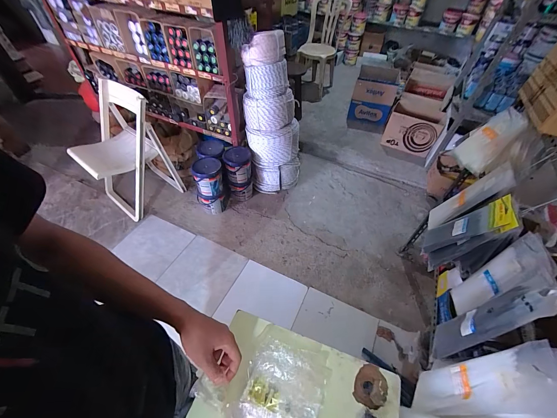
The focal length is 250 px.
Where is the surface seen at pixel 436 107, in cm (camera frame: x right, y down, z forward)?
(149.6, -96.2, 235.6)

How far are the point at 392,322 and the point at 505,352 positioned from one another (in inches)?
38.27

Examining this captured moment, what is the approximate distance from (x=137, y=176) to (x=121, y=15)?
3.171 ft

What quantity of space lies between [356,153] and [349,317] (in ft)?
4.514

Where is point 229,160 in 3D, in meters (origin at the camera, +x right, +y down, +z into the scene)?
(-0.321, -0.318, 1.635)

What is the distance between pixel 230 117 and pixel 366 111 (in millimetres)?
1497

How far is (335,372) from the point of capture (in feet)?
1.794

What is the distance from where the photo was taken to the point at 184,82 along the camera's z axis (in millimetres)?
1577

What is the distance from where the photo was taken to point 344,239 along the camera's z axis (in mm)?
1663

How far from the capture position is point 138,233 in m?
1.652

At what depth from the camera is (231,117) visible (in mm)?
1626

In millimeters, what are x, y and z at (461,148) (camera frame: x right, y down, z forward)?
(578, -190, 781)

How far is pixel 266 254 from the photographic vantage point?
1.578 meters

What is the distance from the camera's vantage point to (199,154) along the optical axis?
169.1 cm

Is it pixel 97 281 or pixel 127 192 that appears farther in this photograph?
pixel 127 192

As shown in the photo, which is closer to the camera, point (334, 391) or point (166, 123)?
point (334, 391)

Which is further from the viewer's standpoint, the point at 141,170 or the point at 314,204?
the point at 314,204

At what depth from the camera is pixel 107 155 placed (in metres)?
1.580

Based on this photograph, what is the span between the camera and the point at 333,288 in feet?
4.693

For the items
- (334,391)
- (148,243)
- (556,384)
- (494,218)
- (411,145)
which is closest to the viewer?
(556,384)

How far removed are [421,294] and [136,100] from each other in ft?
6.616

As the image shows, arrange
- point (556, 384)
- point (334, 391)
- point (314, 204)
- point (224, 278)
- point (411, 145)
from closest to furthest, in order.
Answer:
point (556, 384) < point (334, 391) < point (224, 278) < point (314, 204) < point (411, 145)

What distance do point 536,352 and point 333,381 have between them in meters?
0.354
